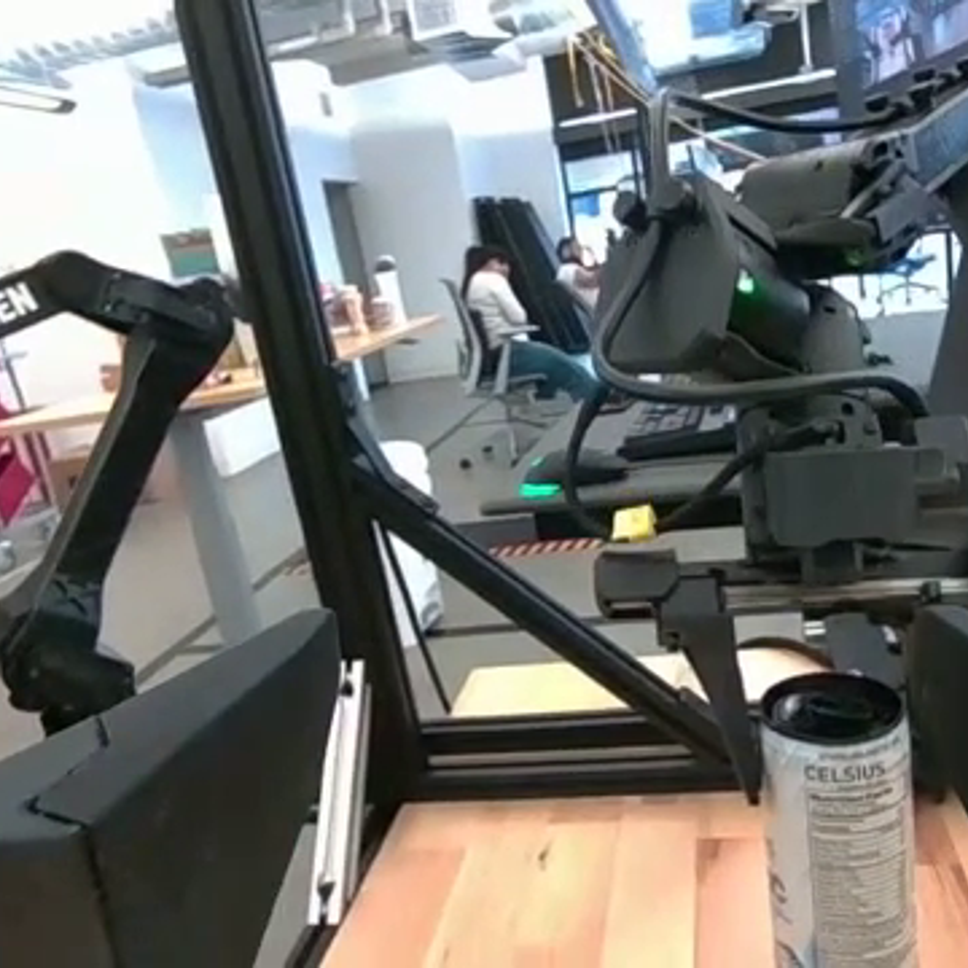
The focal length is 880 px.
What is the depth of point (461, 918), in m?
0.48
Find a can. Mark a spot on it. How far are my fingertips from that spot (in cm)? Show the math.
Where the fingertips would meet: pixel (641, 639), depth ≈ 10.9 cm
Can: pixel (834, 730), depth ≈ 32.5 cm
Forward = object depth - fingertip depth = 32.5 - 10.9 = 21.6 cm
Right of the fingertips ≈ 9.3 cm
Down from the fingertips ≈ 7.1 cm
Distance = √(forward² + right² + down²) = √(21.6² + 9.3² + 7.1²) = 24.6 cm
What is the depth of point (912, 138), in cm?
38.8
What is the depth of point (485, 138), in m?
4.63
